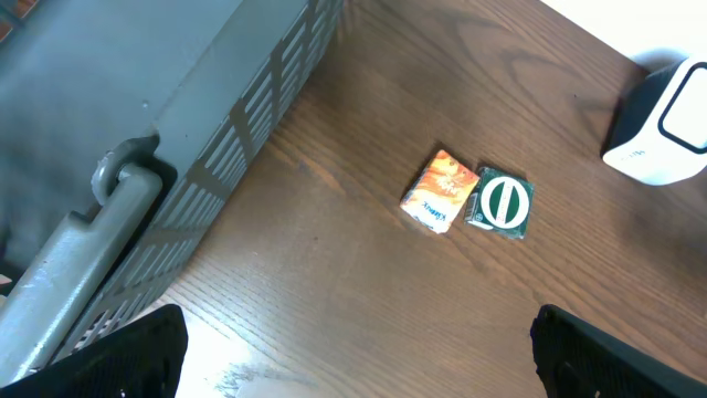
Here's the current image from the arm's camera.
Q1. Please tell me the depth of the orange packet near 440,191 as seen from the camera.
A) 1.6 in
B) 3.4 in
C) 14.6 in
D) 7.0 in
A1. C

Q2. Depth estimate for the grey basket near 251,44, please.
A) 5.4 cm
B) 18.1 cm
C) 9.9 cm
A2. B

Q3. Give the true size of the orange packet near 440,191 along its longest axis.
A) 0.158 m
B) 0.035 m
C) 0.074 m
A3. C

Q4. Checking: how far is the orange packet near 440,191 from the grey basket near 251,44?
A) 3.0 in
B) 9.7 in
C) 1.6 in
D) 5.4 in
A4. B

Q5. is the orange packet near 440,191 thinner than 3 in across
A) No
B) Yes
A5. B

